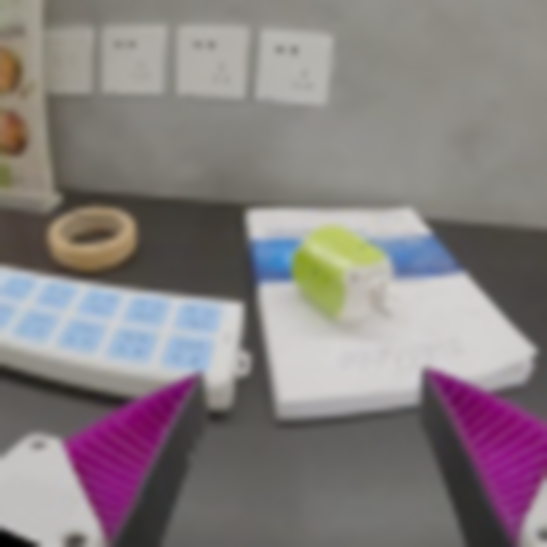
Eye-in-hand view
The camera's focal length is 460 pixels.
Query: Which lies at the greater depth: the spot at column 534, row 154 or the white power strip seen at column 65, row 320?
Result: the spot at column 534, row 154
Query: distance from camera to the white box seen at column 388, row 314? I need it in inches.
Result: 15.4 in
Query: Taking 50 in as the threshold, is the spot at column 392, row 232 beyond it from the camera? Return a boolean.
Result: false
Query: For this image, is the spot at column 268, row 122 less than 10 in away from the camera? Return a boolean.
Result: false
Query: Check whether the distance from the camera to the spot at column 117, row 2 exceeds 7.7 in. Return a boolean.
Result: true
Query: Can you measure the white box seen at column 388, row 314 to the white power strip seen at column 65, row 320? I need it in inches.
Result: 10.6 in
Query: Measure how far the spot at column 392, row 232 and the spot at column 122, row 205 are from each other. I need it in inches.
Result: 13.8 in
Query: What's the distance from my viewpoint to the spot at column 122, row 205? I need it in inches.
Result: 23.0 in
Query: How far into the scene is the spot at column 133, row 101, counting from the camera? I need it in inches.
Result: 21.4 in
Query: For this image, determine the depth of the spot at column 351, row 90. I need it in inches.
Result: 20.6 in
